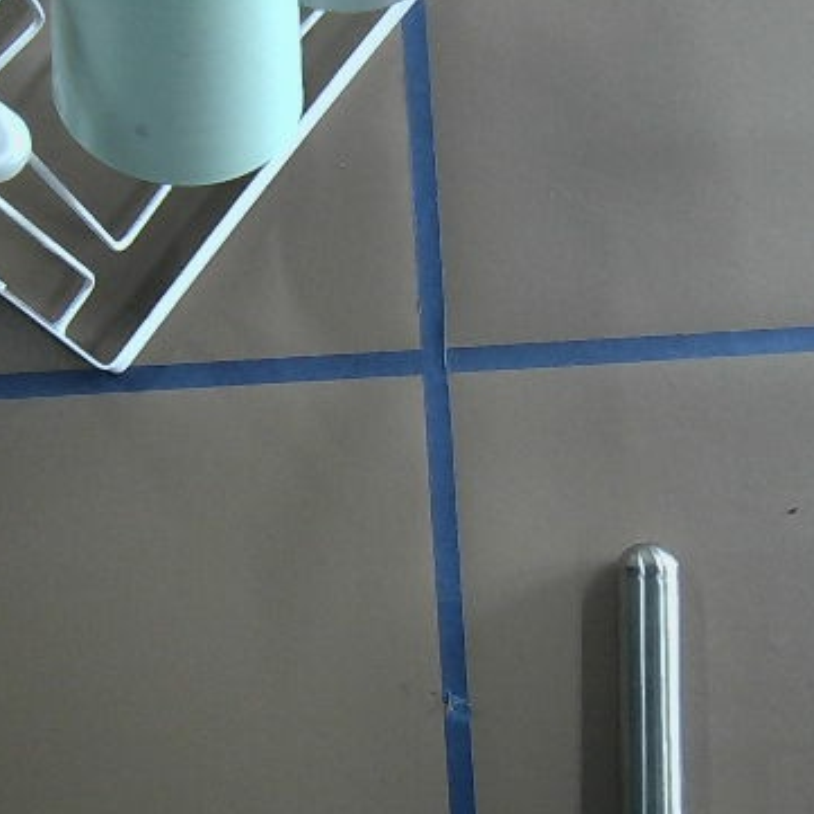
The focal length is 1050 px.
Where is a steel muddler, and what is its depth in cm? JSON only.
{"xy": [650, 794], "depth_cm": 38.7}
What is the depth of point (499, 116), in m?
0.41
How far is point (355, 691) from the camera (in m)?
0.40
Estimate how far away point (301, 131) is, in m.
0.41
